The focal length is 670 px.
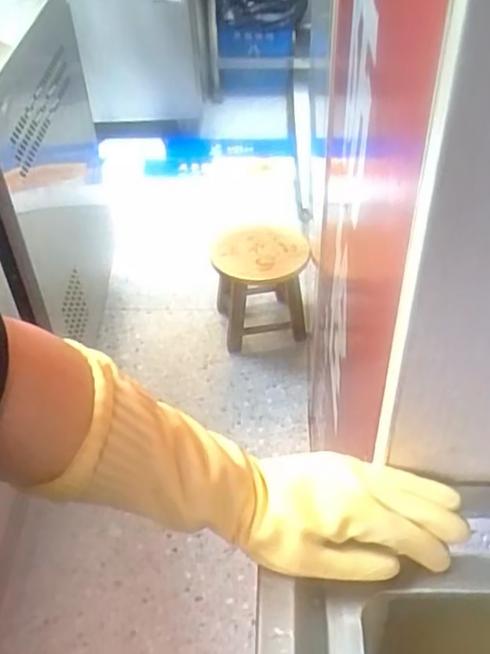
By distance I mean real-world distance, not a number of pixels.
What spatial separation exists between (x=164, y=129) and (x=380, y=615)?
2.019 meters

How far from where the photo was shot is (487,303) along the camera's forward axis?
0.388 m

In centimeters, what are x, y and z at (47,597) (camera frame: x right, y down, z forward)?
(-37.8, 51.5, 125.1)

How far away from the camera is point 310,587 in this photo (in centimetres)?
44.4

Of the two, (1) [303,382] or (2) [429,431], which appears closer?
(2) [429,431]

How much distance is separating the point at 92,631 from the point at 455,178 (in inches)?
44.91

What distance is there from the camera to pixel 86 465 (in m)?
0.357

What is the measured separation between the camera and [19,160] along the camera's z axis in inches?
66.58

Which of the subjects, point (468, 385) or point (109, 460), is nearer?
point (109, 460)

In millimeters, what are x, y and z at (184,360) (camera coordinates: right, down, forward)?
(-148, 83, 1636)

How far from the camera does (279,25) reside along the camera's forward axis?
2.112 meters

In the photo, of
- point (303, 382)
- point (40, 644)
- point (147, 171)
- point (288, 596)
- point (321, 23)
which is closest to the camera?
point (288, 596)

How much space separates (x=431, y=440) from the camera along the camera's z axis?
47.2 cm

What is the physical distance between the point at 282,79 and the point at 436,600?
202.2 cm

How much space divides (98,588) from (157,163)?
127.1 centimetres

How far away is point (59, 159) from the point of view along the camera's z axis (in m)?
2.048

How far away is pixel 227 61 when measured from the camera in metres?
2.164

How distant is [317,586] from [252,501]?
0.248 ft

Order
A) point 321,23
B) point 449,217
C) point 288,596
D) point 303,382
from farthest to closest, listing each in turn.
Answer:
1. point 321,23
2. point 303,382
3. point 288,596
4. point 449,217

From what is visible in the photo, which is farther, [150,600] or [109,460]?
[150,600]

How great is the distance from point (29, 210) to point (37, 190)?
0.217ft

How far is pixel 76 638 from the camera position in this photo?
119.4 cm

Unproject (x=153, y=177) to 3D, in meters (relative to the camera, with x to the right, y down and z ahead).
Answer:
(-0.273, -0.445, 2.054)
